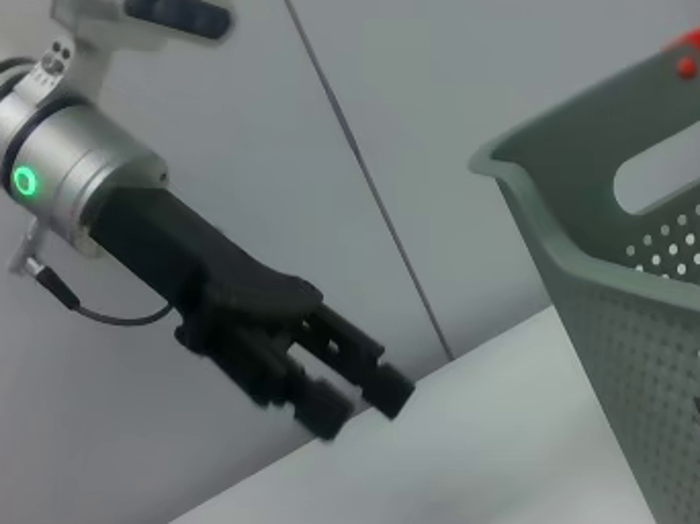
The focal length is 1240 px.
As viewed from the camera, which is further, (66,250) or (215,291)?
(66,250)

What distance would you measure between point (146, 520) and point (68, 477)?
6.3cm

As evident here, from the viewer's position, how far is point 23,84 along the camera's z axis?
584 millimetres

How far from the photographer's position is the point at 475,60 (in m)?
0.893

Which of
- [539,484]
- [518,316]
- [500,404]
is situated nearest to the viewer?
[539,484]

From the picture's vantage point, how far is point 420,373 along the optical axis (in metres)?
0.913

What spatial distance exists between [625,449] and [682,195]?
0.133 metres

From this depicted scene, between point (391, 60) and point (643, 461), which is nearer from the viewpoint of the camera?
point (643, 461)

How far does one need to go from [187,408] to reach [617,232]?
399mm

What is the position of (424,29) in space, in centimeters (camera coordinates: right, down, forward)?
(5.3, -16.6, 88.0)

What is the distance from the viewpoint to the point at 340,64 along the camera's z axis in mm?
868

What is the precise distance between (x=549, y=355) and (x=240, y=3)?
317mm

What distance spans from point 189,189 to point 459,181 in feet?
0.647

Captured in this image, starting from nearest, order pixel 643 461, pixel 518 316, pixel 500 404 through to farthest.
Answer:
pixel 643 461, pixel 500 404, pixel 518 316

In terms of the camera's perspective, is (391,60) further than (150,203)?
Yes

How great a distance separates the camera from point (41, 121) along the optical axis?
579mm

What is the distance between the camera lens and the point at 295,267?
0.879 meters

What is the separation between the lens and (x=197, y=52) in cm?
84.1

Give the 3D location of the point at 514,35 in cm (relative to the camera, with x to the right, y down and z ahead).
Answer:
(12.0, -16.5, 89.8)

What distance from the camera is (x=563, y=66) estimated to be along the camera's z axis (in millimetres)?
911

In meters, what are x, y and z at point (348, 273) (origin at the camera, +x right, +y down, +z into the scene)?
(-0.001, 0.008, 0.890)

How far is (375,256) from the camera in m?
0.894

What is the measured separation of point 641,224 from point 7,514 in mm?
500
